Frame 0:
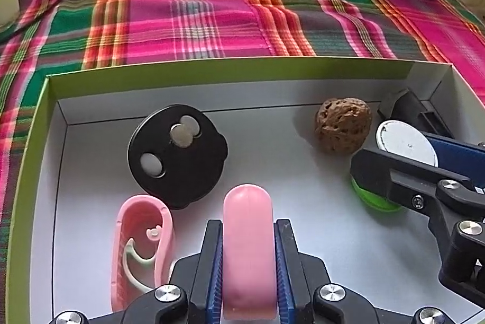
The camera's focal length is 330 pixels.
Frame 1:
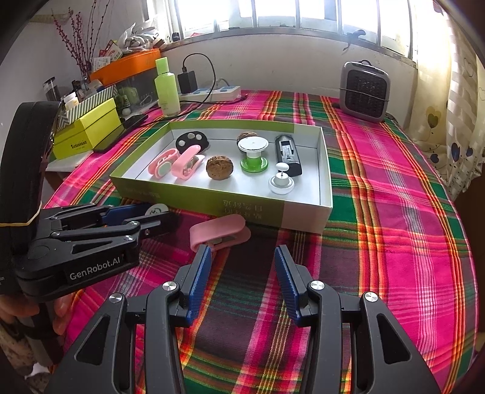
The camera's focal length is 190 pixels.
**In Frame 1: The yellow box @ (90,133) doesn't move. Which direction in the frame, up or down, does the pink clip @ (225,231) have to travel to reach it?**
up

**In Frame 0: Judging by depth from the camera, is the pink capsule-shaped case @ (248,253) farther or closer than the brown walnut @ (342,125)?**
closer

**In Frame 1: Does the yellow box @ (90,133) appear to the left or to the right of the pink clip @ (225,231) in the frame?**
left

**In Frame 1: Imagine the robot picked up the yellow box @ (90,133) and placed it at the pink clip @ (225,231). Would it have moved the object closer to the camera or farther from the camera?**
closer

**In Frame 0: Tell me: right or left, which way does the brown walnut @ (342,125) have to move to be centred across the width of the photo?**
left

